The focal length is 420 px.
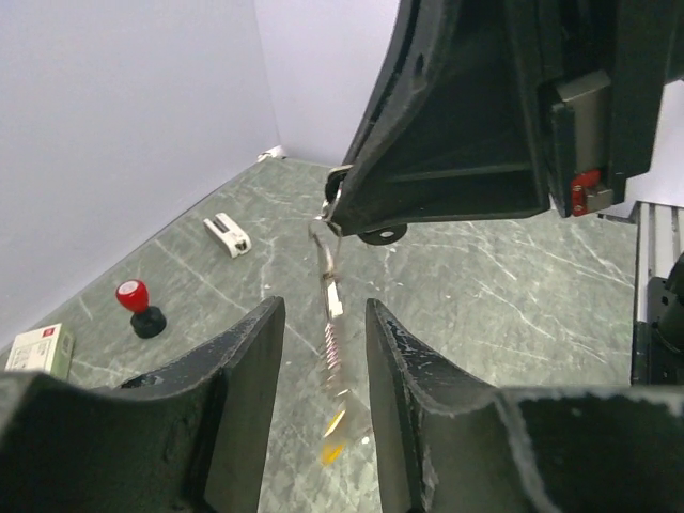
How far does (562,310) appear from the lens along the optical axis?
0.515 meters

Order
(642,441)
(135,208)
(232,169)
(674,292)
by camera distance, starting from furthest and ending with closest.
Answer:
(232,169) → (135,208) → (674,292) → (642,441)

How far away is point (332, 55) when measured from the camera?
2.520 ft

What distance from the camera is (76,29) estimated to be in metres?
0.545

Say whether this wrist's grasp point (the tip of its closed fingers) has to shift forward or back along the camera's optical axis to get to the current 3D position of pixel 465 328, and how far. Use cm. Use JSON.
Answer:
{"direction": "forward", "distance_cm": 35.9}

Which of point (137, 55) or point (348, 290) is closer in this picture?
point (348, 290)

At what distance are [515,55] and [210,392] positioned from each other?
9.6cm

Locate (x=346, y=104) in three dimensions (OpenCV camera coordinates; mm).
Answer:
(12, -304, 817)

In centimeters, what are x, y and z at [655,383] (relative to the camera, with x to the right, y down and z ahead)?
(32.3, 12.7, 42.5)

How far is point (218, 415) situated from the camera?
0.238ft

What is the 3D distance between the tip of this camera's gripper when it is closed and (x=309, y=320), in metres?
0.399

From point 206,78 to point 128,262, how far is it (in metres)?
0.353

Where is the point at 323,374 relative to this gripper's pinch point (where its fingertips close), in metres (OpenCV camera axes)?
(-0.021, 0.112, 0.328)

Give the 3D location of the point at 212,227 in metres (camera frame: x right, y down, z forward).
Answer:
(-0.208, -0.053, 0.677)

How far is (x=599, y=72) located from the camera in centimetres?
9.6

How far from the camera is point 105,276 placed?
2.194 ft

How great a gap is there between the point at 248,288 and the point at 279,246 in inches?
3.84

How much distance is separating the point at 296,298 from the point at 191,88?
43.1cm

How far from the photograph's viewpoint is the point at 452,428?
45 mm

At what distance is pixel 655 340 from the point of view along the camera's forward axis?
46.3 cm

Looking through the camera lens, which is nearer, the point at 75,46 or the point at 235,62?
the point at 75,46

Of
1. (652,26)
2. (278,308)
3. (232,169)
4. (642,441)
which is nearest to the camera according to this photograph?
(642,441)

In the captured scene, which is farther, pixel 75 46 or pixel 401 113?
pixel 75 46

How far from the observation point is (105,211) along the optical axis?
654 mm

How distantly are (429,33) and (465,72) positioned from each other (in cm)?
1.7

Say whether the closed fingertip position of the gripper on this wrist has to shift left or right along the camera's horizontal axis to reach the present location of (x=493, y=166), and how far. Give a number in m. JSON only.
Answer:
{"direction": "right", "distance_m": 0.045}

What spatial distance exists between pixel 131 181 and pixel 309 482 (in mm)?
544
